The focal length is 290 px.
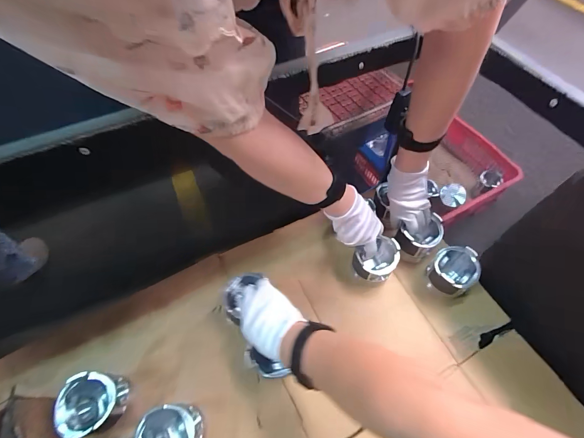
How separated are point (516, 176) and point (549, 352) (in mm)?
665

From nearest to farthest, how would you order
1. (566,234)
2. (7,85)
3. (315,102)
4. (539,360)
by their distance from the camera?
(315,102)
(566,234)
(539,360)
(7,85)

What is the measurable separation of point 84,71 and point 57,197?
102.0 centimetres

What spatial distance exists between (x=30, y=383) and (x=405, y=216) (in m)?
0.71

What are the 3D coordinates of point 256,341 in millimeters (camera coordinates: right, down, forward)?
(-48, 170, 402)

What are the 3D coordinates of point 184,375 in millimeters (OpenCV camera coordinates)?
(-185, 274, 511)

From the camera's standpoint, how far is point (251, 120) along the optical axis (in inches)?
10.07

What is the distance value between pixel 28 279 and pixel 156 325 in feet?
1.79

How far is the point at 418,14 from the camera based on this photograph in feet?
0.87

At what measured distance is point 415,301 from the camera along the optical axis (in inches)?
22.80

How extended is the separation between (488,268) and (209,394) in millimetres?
577

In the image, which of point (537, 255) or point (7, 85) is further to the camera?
point (7, 85)

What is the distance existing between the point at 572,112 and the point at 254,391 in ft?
2.01

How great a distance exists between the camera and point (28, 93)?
989 millimetres

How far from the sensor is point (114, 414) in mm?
451

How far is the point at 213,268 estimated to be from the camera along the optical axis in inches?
24.76

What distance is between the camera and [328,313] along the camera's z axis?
22.51 inches

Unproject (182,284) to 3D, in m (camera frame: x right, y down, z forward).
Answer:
(-0.227, 0.138, 0.623)

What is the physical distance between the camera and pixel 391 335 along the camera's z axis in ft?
1.80

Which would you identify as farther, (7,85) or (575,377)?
(7,85)

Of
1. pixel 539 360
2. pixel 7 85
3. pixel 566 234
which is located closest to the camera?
pixel 566 234

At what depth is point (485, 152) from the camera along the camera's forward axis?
104.4 centimetres

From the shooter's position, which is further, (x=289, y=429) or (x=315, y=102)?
(x=289, y=429)
